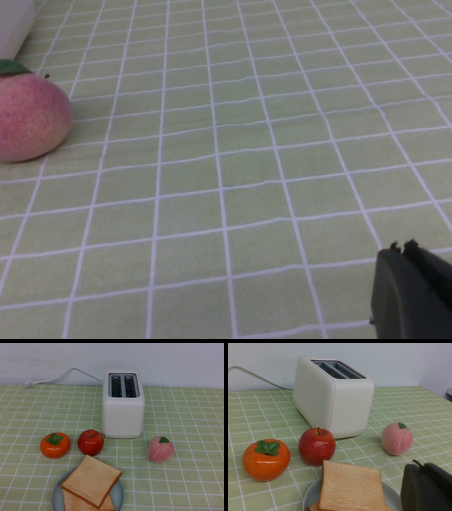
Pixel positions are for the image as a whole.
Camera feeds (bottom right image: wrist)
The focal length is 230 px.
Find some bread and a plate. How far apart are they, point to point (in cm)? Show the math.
Bread: at (351, 485), depth ~ 40.4 cm
Plate: at (391, 497), depth ~ 43.4 cm
Gap in the image plane ~ 8.4 cm
Depth gap = 43.4 - 40.4 = 3.0 cm
Distance = sqrt(gap in the image plane**2 + depth gap**2) = sqrt(8.4**2 + 3.0**2) = 8.9 cm
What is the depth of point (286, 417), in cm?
64.3
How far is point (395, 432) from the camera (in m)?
0.54
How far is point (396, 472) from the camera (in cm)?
51.6
